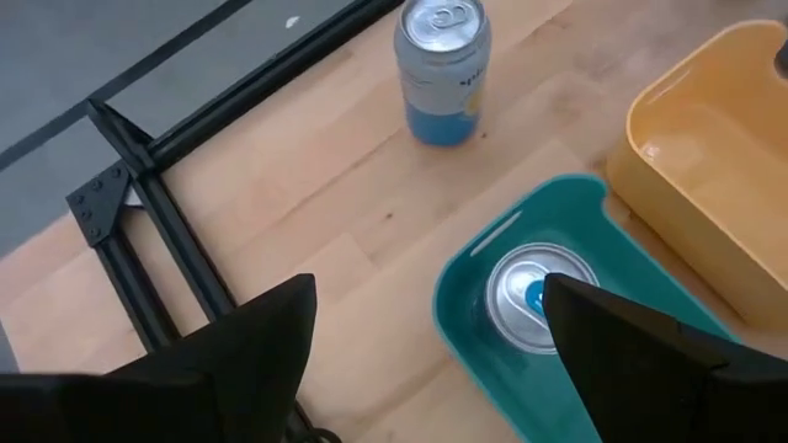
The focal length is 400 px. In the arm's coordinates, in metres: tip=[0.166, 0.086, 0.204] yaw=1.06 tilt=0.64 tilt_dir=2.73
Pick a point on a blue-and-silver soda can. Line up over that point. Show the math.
Blue-and-silver soda can: at (441, 37)
Where the gripper would land: (432, 320)
Gap right in the picture ≈ 0.010 m
Gap up in the picture ≈ 0.171 m
Picture right, in the arm's axes = (cos(yaw), sin(yaw)) = (cos(1.06), sin(1.06)) = (0.489, 0.872)
Picture up, in the arm's axes = (-sin(yaw), cos(yaw)) = (-0.872, 0.489)
Move = gap right × picture right + gap up × picture up = 0.010 × (0.489, 0.872) + 0.171 × (-0.872, 0.489) = (-0.144, 0.092) m
Goal = tip + move = (0.166, 0.086) + (-0.144, 0.092) = (0.022, 0.178) m
Length of the move = √((-0.144)² + 0.092²) = 0.171 m
Lined up already (within 0.02 m)? 0.171 ≥ 0.02, so no
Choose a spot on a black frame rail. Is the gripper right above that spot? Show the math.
Black frame rail: at (127, 186)
Where the gripper would land: (432, 320)
Gap right in the picture ≈ -0.278 m
Gap up in the picture ≈ 0.125 m
Picture right, in the arm's axes = (cos(yaw), sin(yaw)) = (cos(1.06), sin(1.06)) = (0.489, 0.872)
Picture up, in the arm's axes = (-sin(yaw), cos(yaw)) = (-0.872, 0.489)
Move = gap right × picture right + gap up × picture up = -0.278 × (0.489, 0.872) + 0.125 × (-0.872, 0.489) = (-0.245, -0.181) m
Goal = tip + move = (0.166, 0.086) + (-0.245, -0.181) = (-0.079, -0.095) m
Length of the move = √((-0.245)² + (-0.181)²) = 0.305 m
Lined up (within 0.02 m)? 0.305 ≥ 0.02, so no
